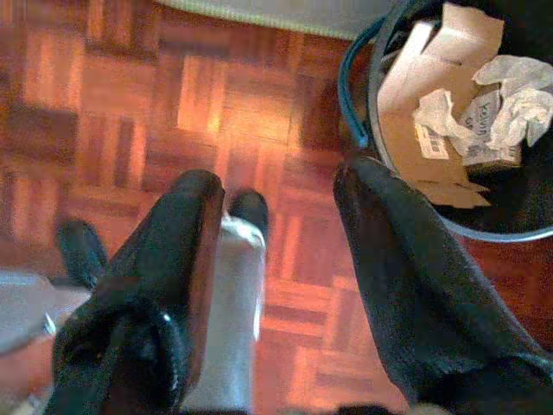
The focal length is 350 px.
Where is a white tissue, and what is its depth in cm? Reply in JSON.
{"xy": [524, 114], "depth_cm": 47.1}
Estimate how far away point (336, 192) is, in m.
0.10
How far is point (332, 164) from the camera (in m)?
0.66
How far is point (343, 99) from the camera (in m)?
0.46
